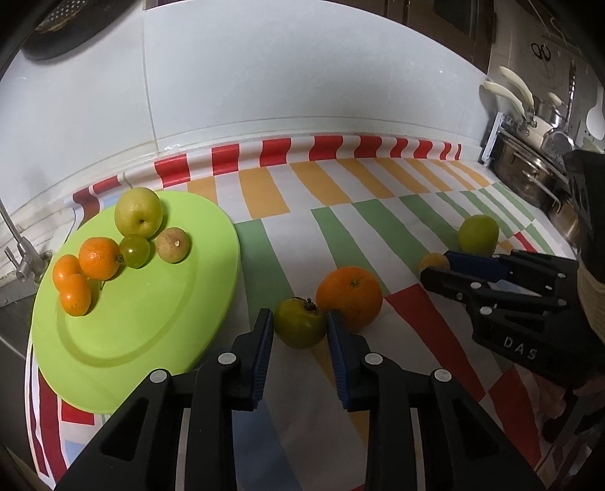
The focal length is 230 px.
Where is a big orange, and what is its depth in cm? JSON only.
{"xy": [351, 290], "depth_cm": 12.8}
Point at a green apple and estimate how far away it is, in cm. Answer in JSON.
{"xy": [139, 215], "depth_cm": 16.1}
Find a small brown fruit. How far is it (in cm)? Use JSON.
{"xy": [173, 244], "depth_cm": 15.5}
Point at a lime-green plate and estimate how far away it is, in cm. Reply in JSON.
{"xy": [154, 316], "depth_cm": 13.6}
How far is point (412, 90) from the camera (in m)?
0.287
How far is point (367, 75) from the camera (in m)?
0.253
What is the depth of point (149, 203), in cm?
16.6
